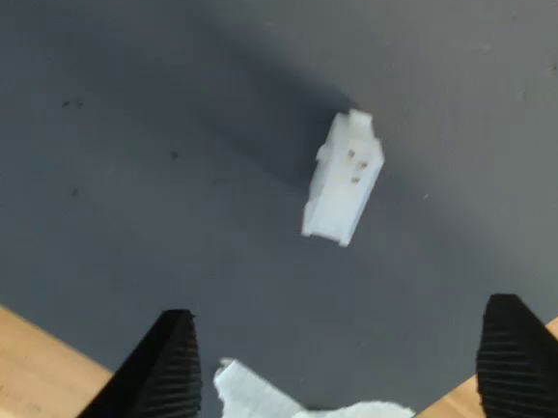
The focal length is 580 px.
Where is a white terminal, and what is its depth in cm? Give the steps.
Pixel: (350, 157)
Edge pixels: (318, 234), (369, 113)
Apparent span = √((369 - 318)² + (234 - 113)²) = 131 px
Physical span ≈ 3.4 cm
Distance = focal length · physical span / apparent span = 580 · 3.4 / 131 = 15.1 cm
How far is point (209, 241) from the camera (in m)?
0.173
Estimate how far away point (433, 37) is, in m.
0.145
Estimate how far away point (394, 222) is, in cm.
16.9
